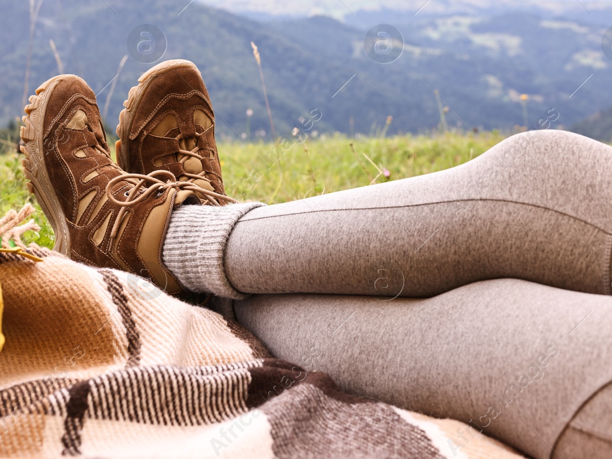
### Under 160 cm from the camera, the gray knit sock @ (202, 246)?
Yes.

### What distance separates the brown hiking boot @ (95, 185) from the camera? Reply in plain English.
Its depth is about 84.0 cm.

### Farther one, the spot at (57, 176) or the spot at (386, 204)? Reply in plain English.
Probably the spot at (57, 176).

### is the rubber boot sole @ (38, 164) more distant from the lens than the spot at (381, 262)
Yes.

